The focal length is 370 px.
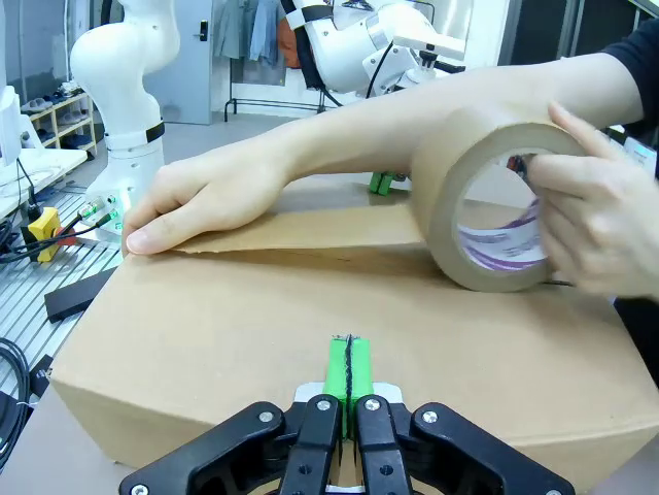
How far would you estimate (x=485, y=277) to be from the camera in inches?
8.56

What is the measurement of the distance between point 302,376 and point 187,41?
3.889m

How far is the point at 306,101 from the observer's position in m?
3.829

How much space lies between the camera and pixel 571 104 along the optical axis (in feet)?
0.868

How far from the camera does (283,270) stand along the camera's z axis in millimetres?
217

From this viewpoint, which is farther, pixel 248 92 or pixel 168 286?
pixel 248 92

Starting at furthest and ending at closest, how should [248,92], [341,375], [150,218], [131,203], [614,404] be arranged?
[248,92]
[131,203]
[150,218]
[614,404]
[341,375]

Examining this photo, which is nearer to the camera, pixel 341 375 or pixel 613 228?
pixel 341 375

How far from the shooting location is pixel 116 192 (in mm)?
607

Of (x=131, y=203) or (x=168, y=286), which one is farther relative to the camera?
(x=131, y=203)

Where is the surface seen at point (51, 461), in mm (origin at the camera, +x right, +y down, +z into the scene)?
(-199, 145, 181)

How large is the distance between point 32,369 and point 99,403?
0.377 meters

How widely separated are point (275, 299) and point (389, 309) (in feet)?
0.204

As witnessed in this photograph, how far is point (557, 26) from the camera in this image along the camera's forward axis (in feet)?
9.625

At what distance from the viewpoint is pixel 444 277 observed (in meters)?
0.231

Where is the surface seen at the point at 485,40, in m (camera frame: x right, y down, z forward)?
(1.652, -2.318, 3.273)

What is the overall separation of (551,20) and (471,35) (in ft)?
3.213

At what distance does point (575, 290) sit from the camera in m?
0.230

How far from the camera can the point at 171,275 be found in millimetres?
201

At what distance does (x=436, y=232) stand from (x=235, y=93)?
13.762ft

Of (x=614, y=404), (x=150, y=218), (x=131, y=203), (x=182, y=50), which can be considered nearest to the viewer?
(x=614, y=404)

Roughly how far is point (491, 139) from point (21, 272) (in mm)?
764

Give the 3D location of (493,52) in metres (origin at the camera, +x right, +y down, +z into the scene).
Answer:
(1.757, -2.219, 3.330)
